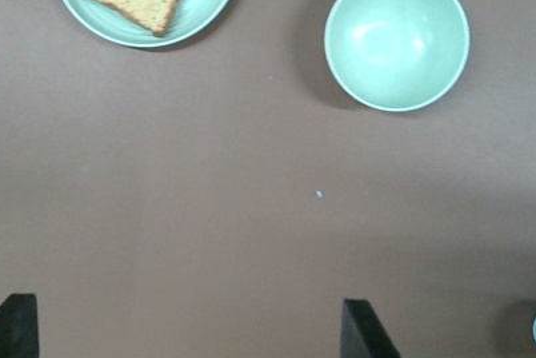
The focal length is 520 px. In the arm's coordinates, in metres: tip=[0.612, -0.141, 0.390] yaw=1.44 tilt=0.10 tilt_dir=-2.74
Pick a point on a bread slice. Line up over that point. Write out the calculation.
Bread slice: pixel (152, 11)
Spot straight below the gripper: (232, 188)
Error right in the picture ≈ -0.079 m
Error up in the picture ≈ 0.185 m
Picture right, in the arm's axes = (cos(yaw), sin(yaw)) = (cos(1.44), sin(1.44)) = (0.130, 0.991)
Picture up, in the arm's axes = (-sin(yaw), cos(yaw)) = (-0.991, 0.130)
Move = error right × picture right + error up × picture up = -0.079 × (0.130, 0.991) + 0.185 × (-0.991, 0.130) = (-0.194, -0.054) m
New position = tip + move = (0.612, -0.141) + (-0.194, -0.054) = (0.418, -0.195) m
Length of the move = √((-0.194)² + (-0.054)²) = 0.201 m
Lined up before the move (within 0.02 m)? 0.201 ≥ 0.02, so no
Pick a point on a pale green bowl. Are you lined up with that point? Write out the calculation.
Pale green bowl: pixel (398, 35)
Spot straight below the gripper: (232, 188)
Error right in the picture ≈ 0.173 m
Error up in the picture ≈ 0.157 m
Picture right, in the arm's axes = (cos(yaw), sin(yaw)) = (cos(1.44), sin(1.44)) = (0.130, 0.991)
Picture up, in the arm's axes = (-sin(yaw), cos(yaw)) = (-0.991, 0.130)
Move = error right × picture right + error up × picture up = 0.173 × (0.130, 0.991) + 0.157 × (-0.991, 0.130) = (-0.133, 0.192) m
New position = tip + move = (0.612, -0.141) + (-0.133, 0.192) = (0.479, 0.051) m
Length of the move = √((-0.133)² + 0.192²) = 0.234 m
Lined up (within 0.02 m)? 0.234 ≥ 0.02, so no
